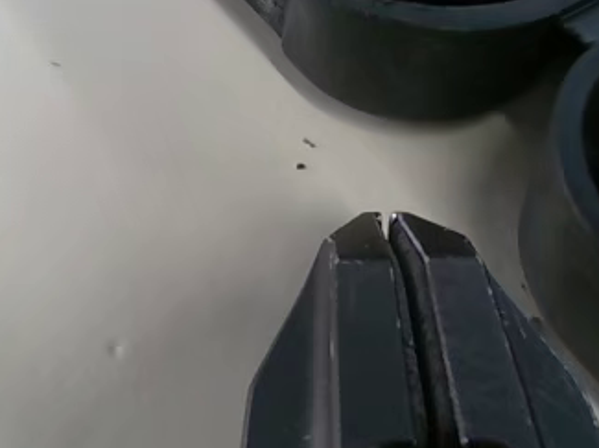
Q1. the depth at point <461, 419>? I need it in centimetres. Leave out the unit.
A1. 6

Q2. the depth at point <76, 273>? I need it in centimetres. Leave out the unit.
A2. 12

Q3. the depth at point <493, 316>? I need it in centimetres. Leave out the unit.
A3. 7

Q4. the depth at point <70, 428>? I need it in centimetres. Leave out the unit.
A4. 10

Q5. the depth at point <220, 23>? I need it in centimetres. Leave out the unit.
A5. 15

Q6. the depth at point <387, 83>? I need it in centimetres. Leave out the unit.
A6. 12

